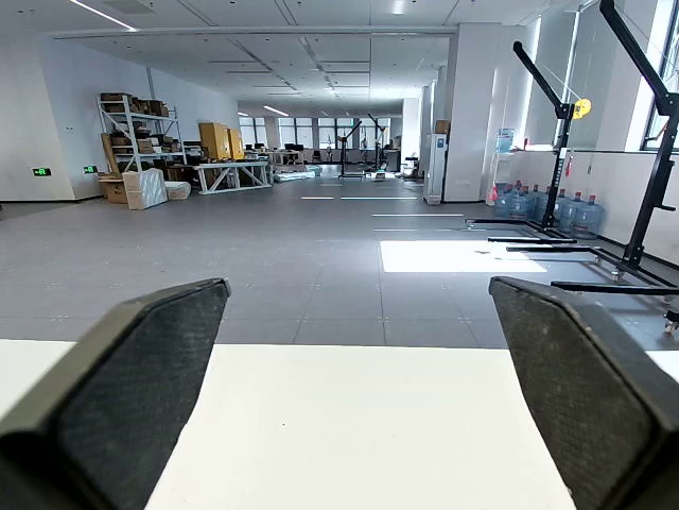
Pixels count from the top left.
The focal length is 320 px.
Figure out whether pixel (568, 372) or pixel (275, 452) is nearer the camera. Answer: Looks like pixel (568, 372).
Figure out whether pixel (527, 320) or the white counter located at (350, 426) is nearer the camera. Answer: Looks like pixel (527, 320).
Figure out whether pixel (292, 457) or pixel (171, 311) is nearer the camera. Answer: Looks like pixel (171, 311).
